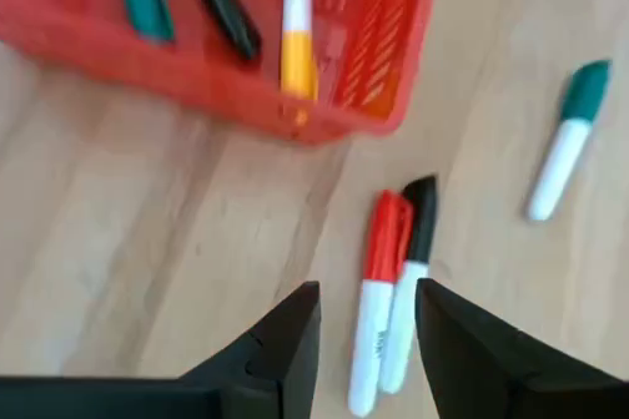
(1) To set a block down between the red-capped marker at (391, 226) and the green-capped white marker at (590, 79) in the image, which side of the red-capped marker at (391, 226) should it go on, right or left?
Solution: right
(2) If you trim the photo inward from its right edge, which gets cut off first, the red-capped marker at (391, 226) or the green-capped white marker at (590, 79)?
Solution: the green-capped white marker
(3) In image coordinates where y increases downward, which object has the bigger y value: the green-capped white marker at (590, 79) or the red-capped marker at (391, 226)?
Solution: the red-capped marker
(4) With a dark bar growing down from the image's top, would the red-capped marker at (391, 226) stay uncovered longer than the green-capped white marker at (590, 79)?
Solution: yes
